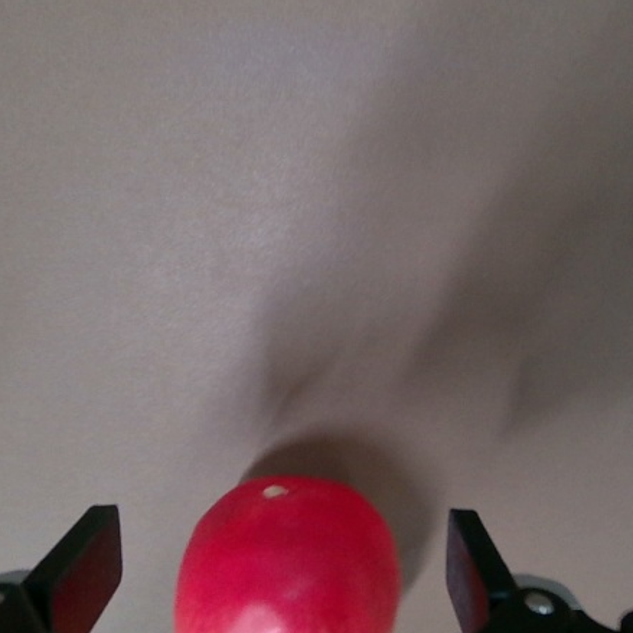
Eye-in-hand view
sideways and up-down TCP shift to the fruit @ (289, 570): 0 millimetres right; 12 millimetres down
